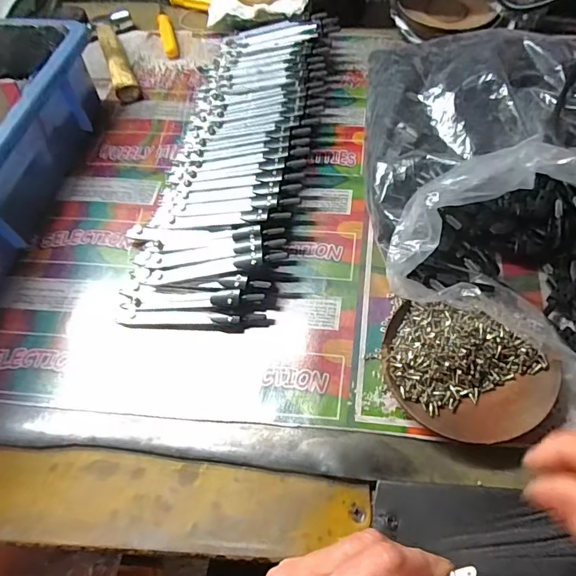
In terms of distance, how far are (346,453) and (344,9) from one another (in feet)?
1.616

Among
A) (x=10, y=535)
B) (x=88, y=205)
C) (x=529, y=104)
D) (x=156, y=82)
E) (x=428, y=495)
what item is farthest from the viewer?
(x=156, y=82)

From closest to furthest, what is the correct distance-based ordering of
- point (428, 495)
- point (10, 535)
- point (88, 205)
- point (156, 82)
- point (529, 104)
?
point (428, 495), point (10, 535), point (529, 104), point (88, 205), point (156, 82)

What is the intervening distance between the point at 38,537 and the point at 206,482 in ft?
0.336

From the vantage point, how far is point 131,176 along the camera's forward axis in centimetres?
45.4

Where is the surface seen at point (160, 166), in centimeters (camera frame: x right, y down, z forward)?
(-11.8, -11.5, 45.7)

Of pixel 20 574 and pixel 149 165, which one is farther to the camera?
pixel 20 574

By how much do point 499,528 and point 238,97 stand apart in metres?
0.430

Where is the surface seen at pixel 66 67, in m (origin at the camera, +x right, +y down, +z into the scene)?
(-0.191, -0.193, 0.435)

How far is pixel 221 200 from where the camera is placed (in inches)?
15.50

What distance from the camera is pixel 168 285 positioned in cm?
37.1

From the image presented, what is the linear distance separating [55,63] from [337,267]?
29.6 centimetres

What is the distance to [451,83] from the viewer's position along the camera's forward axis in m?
0.386

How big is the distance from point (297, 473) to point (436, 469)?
0.088 metres

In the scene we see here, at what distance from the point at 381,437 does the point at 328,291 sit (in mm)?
120

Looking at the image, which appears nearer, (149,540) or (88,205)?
(149,540)

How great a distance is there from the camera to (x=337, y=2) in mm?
529

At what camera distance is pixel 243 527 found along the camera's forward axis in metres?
0.274

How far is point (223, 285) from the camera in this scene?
0.354 m

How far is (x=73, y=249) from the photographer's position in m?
0.417

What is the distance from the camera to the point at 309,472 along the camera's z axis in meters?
0.287

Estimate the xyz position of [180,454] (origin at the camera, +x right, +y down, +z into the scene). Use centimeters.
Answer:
(-6.8, 10.8, 30.4)

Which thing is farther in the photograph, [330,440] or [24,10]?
[24,10]
